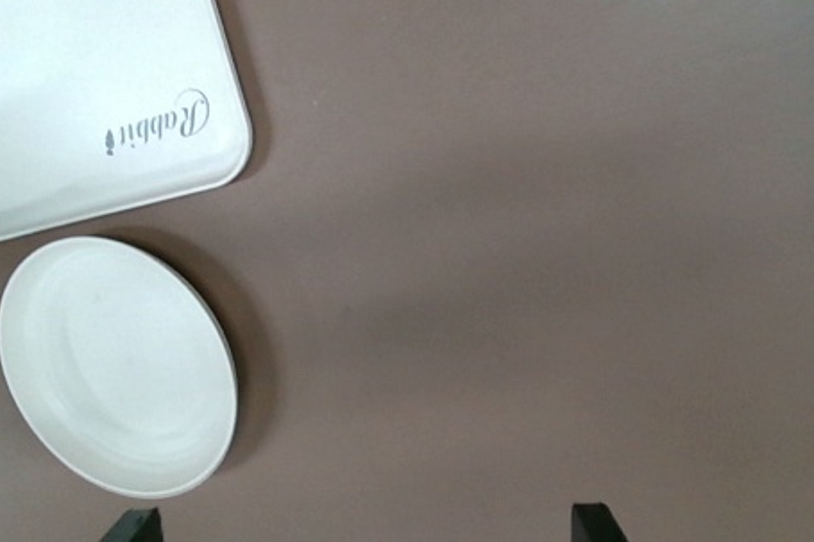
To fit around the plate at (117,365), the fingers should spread 19.9cm.
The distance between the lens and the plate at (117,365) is 50.9cm.
